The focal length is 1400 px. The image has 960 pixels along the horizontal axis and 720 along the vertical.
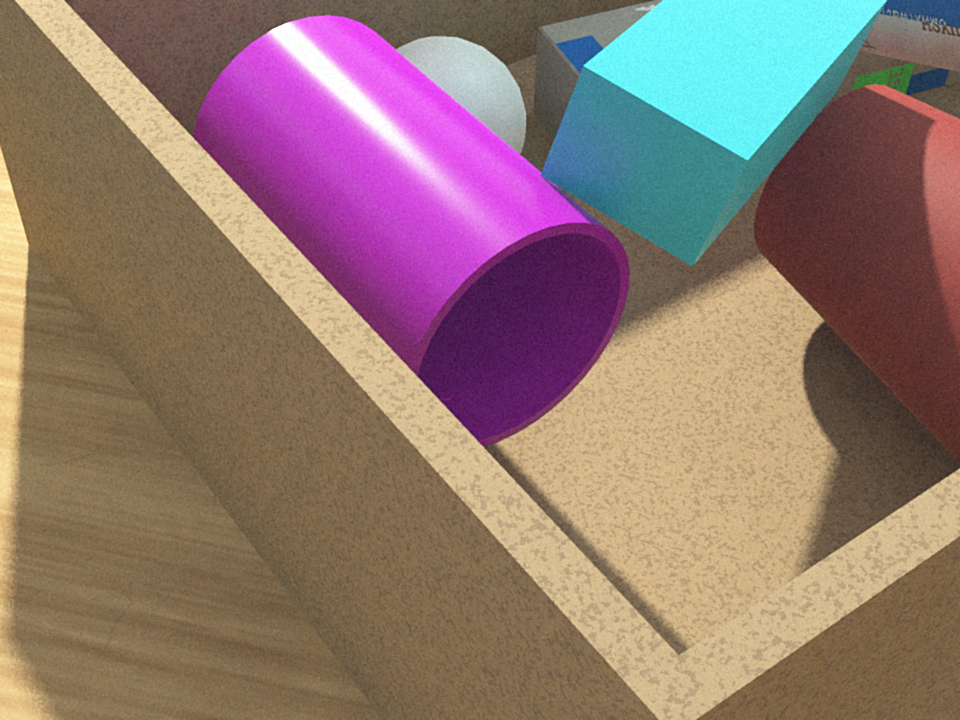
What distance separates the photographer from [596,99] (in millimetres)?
319

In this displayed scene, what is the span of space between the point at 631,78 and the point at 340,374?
0.106 metres

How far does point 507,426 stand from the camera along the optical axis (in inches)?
14.06

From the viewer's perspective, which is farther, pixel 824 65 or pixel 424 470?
pixel 824 65

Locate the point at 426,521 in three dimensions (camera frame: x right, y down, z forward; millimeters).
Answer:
(-10, 30, 256)

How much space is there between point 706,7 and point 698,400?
0.118 meters

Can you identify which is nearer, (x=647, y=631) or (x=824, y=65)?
(x=647, y=631)

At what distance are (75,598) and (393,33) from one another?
0.746ft

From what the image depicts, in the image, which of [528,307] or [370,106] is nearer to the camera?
[370,106]

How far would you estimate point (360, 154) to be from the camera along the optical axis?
1.099 ft

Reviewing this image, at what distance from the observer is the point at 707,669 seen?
0.215m

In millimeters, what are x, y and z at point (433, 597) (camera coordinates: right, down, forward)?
(-9, 46, 271)

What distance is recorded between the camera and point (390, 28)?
1.590 ft

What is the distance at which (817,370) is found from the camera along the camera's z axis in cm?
42.2

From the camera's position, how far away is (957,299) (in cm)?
34.9

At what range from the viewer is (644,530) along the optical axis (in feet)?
1.244

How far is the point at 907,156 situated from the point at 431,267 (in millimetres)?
142

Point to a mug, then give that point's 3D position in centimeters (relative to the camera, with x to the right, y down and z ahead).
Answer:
(419, 219), at (-1.4, -3.2, 32.0)
